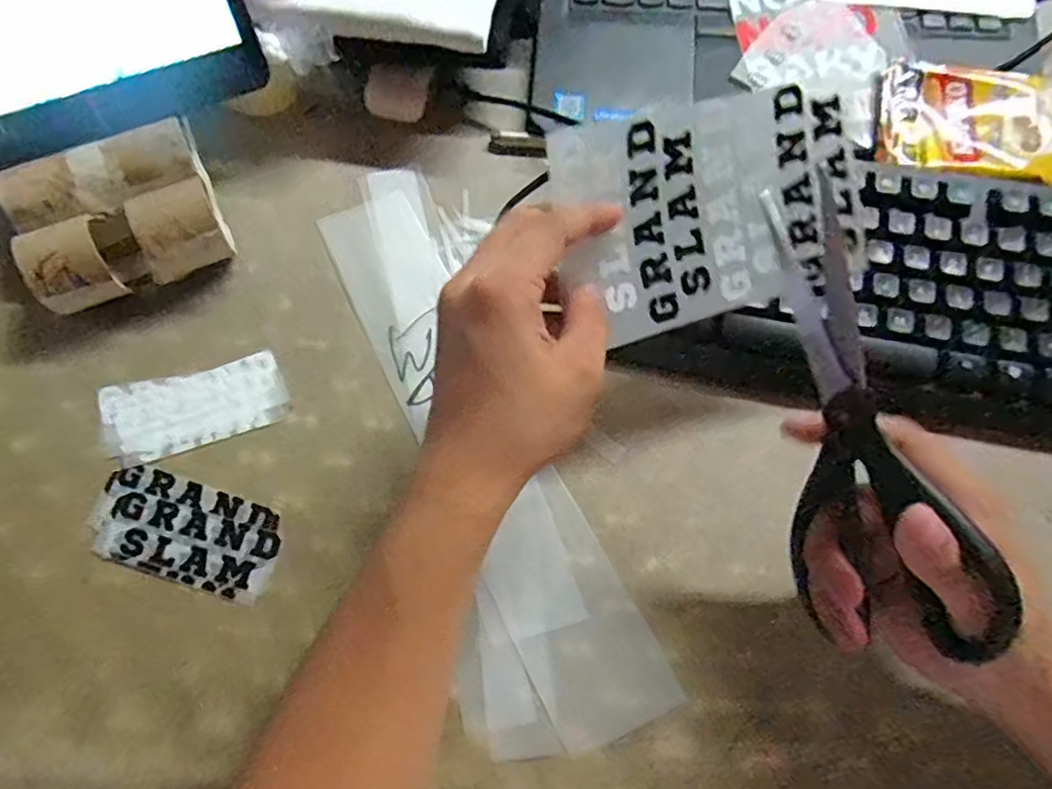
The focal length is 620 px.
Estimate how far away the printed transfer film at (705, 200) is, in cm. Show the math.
Edge pixels: (560, 270), (861, 202)
Physical size ≈ 14.2 cm
Size in pixels = √((861 − 560)² + (270 − 202)²) = 309 px
Distance = focal length × physical size / size in pixels = 620 × 14.2 / 309 = 28.5 cm
